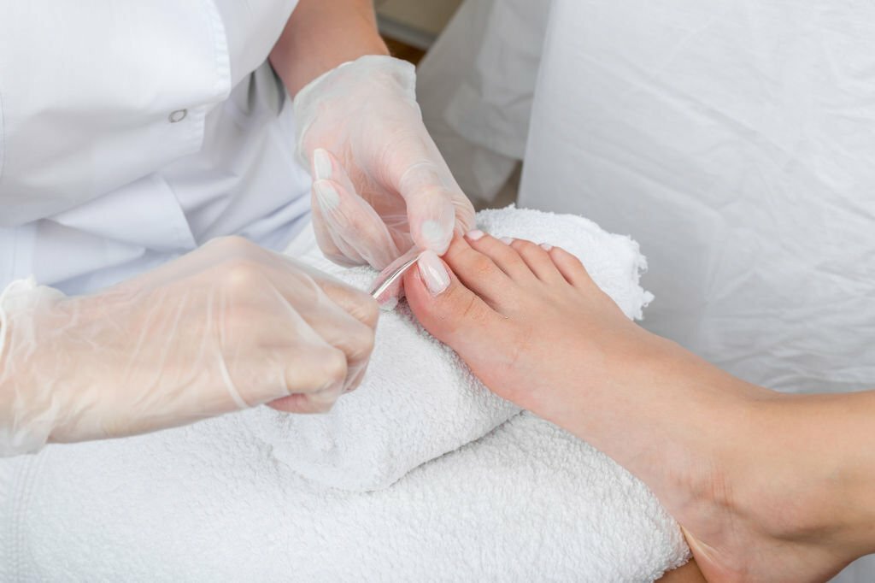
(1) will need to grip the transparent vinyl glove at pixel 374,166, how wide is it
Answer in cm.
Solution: Maybe 9.7 centimetres.
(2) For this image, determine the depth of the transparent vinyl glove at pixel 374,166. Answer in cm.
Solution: Around 95.6 centimetres.
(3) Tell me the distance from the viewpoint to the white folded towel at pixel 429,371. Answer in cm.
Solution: About 86.6 centimetres from the camera.
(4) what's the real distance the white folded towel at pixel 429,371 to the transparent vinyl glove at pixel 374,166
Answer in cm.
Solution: Somewhere around 17.9 centimetres.
